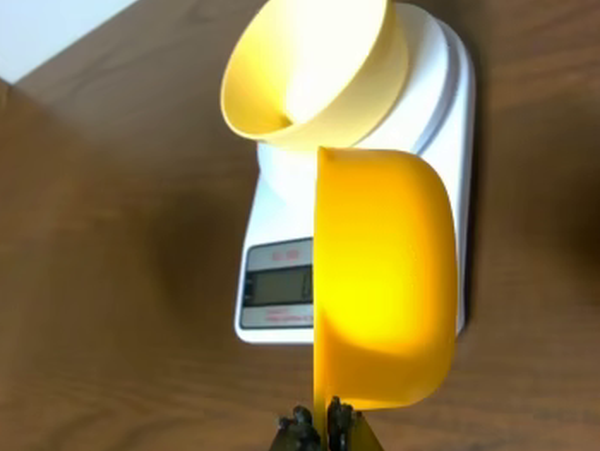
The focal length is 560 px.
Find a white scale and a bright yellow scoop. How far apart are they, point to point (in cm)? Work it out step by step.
White scale: pixel (426, 127), depth ≈ 29.9 cm
Bright yellow scoop: pixel (384, 225), depth ≈ 10.2 cm
Difference in the image plane ≈ 8.3 cm
Depth difference = 29.9 − 10.2 = 19.7 cm
Total distance = √(difference in the image plane² + depth difference²) = √(8.3² + 19.7²) = 21.4 cm
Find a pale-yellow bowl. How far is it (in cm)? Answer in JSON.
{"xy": [319, 59], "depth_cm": 35.5}
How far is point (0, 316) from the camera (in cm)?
62.4
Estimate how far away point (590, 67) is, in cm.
29.1
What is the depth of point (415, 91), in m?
0.31
